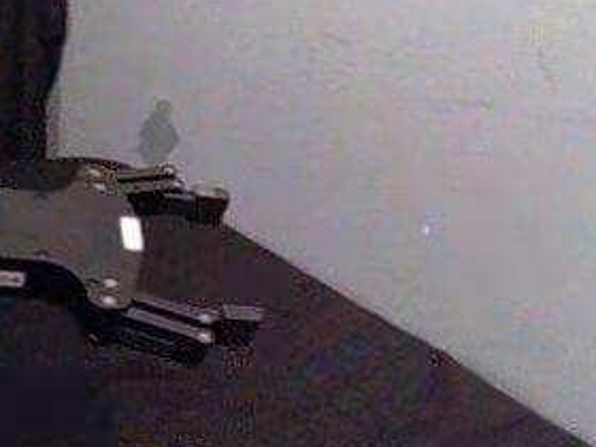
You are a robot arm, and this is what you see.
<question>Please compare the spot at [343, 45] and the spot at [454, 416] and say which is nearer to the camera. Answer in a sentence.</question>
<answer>Of the spot at [454, 416] and the spot at [343, 45], the one nearer the lens is the spot at [454, 416].</answer>
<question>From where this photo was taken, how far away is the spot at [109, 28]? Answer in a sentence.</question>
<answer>From where the picture was taken, the spot at [109, 28] is about 86.6 centimetres away.</answer>
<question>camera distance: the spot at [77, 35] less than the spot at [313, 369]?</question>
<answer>No.</answer>
